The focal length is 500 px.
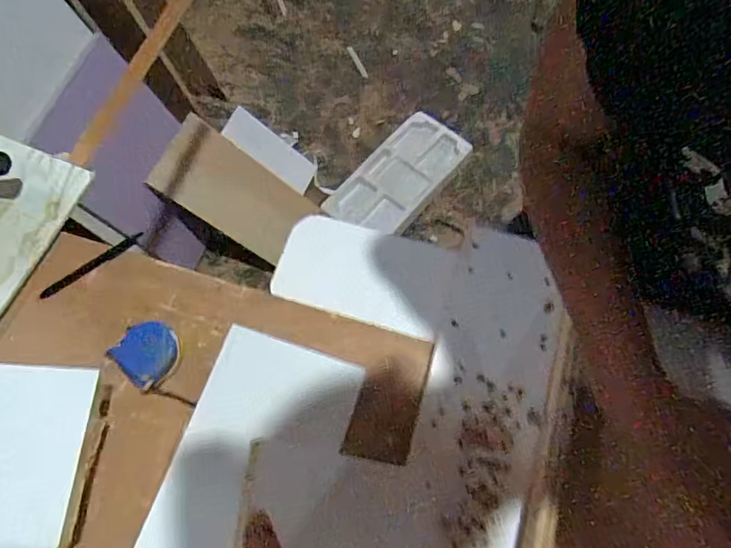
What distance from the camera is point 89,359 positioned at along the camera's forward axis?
58.2 centimetres

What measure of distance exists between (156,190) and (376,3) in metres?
1.146

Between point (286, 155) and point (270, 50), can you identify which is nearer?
point (286, 155)

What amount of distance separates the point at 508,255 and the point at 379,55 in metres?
1.391

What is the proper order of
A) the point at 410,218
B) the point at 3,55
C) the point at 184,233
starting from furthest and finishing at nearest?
the point at 410,218 → the point at 184,233 → the point at 3,55

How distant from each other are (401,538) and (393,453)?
3.08 inches

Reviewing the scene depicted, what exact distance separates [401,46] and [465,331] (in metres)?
1.450

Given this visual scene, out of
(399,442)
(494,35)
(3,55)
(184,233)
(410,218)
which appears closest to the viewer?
(399,442)

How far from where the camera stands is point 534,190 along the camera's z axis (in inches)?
21.60

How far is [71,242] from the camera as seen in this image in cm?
62.4

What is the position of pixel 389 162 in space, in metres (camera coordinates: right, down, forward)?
(0.072, -0.337, 1.493)

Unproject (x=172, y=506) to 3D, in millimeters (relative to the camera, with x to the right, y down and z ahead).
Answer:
(-188, 226, 484)

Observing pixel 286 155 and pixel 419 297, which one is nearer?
pixel 419 297

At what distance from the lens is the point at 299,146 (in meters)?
1.580

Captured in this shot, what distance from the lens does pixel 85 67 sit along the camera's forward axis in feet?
3.637

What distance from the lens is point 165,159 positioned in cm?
122.5

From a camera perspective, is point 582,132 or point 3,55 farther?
point 3,55

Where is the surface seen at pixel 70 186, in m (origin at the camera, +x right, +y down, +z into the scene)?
(-0.378, -0.112, 0.637)

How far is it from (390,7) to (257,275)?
1.122 m

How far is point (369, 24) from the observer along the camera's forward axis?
1.794 metres

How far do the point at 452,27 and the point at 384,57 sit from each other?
251mm

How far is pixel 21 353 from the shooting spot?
576mm

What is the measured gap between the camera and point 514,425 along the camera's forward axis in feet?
1.694
